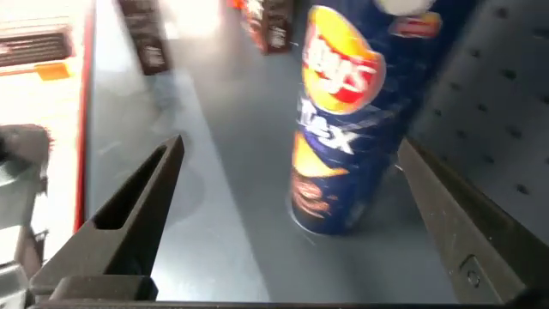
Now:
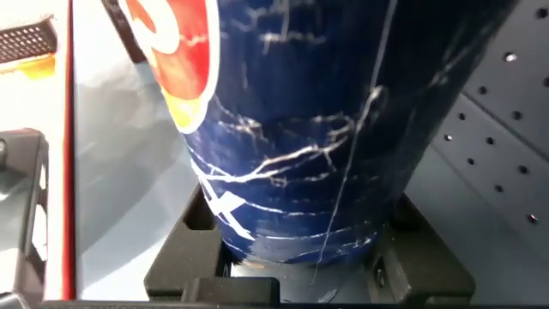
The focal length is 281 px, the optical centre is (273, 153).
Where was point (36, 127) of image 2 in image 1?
[44, 123]
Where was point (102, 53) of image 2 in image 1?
[116, 64]
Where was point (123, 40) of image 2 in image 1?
[138, 54]
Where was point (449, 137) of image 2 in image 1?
hidden
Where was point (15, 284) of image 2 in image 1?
[16, 255]
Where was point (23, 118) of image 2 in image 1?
[33, 114]
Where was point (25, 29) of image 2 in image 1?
[45, 36]
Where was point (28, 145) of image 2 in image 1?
[37, 138]
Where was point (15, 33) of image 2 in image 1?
[32, 39]
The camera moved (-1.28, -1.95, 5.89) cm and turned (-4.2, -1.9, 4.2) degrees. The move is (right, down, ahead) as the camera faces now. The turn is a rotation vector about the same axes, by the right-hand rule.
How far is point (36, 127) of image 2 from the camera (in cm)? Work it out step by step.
In image 1: (44, 123)
Lens distortion: small
Corrected for the turn = (44, 123) rotated by (4.2, 1.9, -4.2) degrees = (55, 119)
Shift in x = 55 - 36 = 19 px
Pixels from centre = 55 - 273 = -218 px
Depth = (focal length * move right - pixels from centre * move ahead) / shift = (281 * (-1.28) - (-218) * 5.89) / 19 = (-359.68 - (-1284.02)) / 19 = 924.34 / 19 = 48.6 cm
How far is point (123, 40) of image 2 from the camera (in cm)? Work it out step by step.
In image 1: (138, 54)
Lens distortion: small
Corrected for the turn = (138, 54) rotated by (4.2, 1.9, -4.2) degrees = (138, 42)
Shift in x = 138 - 123 = 15 px
Pixels from centre = 138 - 273 = -135 px
Depth = (focal length * move right - pixels from centre * move ahead) / shift = (281 * (-1.28) - (-135) * 5.89) / 15 = (-359.68 - (-795.15)) / 15 = 435.47 / 15 = 29.0 cm
